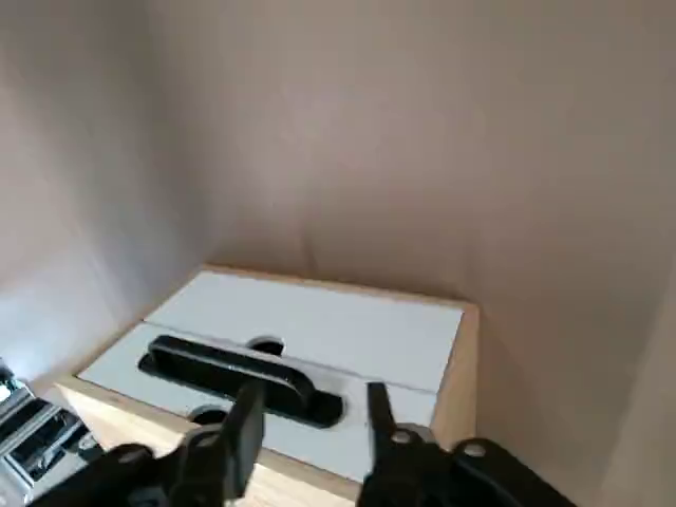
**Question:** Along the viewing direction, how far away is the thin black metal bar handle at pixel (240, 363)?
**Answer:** Approx. 341 mm

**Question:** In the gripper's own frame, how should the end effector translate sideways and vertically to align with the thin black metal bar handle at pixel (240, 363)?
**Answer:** Left by 75 mm, down by 57 mm

